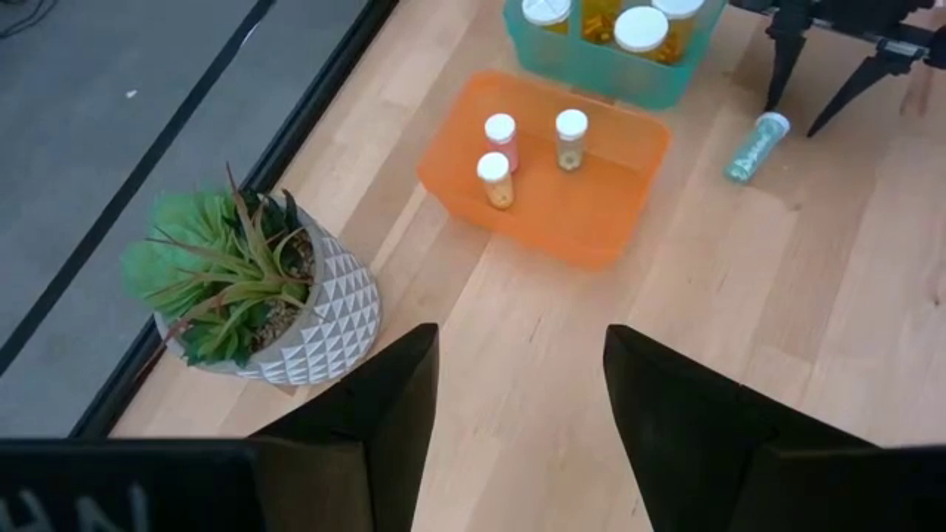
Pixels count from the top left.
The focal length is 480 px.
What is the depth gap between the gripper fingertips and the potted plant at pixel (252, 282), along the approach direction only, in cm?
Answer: Around 17.9 cm.
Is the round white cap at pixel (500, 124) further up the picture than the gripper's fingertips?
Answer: Yes.
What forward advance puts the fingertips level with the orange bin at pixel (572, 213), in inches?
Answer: Around 13.4 in.
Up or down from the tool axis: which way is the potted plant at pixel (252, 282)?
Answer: Down.
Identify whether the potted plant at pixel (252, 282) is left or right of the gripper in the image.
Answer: Left.
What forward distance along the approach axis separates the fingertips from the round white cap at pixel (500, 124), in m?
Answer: Around 0.337 m.
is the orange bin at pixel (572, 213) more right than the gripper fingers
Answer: Yes.
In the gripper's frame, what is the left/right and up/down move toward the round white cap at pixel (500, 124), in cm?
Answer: Right 0.9 cm and up 3.2 cm.
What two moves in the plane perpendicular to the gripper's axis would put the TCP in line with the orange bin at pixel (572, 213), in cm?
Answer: Right 7.8 cm and down 4.7 cm.
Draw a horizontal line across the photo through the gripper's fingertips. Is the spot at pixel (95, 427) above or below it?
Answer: Below.
